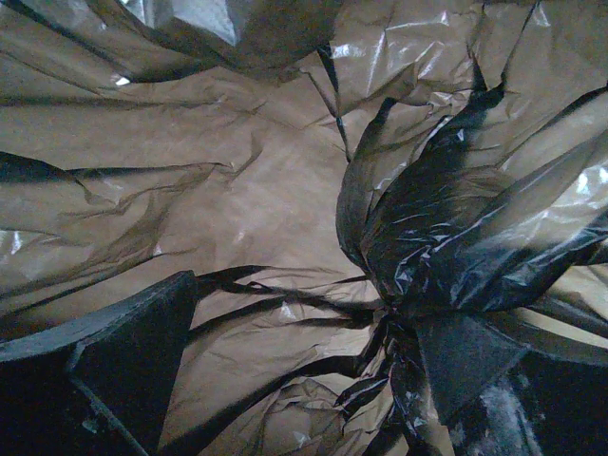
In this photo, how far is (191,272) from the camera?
145 millimetres

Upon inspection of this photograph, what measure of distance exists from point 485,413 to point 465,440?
0.017m

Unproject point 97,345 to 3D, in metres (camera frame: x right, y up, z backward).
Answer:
(-0.045, -0.024, -0.079)

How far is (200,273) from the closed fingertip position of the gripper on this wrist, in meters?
0.056

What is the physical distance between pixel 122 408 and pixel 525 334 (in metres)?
0.097

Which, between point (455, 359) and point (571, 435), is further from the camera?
point (455, 359)

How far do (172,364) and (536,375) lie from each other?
0.105 metres

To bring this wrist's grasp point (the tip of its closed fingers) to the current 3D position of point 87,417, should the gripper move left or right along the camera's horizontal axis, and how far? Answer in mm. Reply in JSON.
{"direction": "left", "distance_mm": 43}

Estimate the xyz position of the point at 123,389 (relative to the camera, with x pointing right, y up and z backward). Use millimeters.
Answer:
(-45, -39, -90)

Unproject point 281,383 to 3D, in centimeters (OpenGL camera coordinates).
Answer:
(-1.2, -7.8, -19.0)

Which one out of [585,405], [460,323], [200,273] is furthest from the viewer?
[200,273]

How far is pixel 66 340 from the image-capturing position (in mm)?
75

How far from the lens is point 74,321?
0.090 meters

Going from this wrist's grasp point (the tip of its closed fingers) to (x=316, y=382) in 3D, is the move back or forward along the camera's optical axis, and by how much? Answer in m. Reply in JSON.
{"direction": "forward", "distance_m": 0.047}

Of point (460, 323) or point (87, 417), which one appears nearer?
point (87, 417)

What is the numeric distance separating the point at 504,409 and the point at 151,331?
0.300ft

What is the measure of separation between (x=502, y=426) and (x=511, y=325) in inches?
0.90

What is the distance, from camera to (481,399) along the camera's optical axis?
0.088 meters

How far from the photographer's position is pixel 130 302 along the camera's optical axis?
0.341 ft

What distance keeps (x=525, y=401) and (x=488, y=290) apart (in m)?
0.032

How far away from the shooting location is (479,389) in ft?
0.293

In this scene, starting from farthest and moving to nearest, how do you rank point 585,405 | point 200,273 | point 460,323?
point 200,273 > point 460,323 > point 585,405

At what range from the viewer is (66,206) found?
12.1 centimetres

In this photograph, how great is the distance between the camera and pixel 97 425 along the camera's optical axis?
3.13 inches

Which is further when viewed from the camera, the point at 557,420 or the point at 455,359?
the point at 455,359

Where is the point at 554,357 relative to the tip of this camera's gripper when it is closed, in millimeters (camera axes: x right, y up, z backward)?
(46, -3, 85)

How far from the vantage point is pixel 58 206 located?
0.393ft
